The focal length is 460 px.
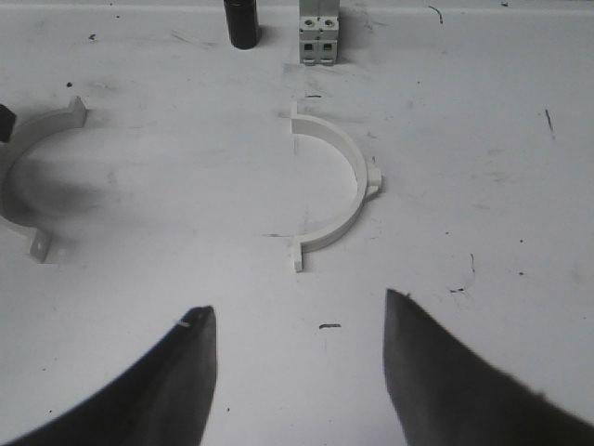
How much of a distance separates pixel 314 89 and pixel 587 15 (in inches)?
11.63

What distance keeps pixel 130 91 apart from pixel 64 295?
0.651 ft

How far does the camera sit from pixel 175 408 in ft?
0.274

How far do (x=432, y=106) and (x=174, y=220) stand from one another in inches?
9.89

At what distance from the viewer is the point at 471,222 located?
365 millimetres

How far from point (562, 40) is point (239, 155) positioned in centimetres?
33.9

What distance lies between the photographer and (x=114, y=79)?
1.453 ft

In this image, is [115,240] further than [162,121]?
No

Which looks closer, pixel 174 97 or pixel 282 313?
pixel 282 313

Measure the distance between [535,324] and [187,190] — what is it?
0.934 feet

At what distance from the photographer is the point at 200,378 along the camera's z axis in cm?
9.9

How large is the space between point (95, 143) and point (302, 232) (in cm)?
20.3

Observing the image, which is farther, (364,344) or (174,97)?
(174,97)

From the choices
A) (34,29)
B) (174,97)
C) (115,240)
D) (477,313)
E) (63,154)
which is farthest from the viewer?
(34,29)

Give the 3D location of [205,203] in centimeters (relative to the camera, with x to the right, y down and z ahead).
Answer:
(-7.3, -0.7, 37.8)

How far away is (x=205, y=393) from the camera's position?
10.3 cm

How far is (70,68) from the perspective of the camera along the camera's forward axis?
45.0 centimetres

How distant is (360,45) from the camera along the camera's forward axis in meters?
0.457

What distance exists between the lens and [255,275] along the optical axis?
13.73 inches

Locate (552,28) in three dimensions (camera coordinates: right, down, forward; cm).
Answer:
(25.9, -18.4, 46.1)

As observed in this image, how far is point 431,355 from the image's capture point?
3.36 inches

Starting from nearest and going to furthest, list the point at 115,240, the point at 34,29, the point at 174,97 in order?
1. the point at 115,240
2. the point at 174,97
3. the point at 34,29

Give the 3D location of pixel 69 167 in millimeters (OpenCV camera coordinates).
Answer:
(-194, -38, 396)
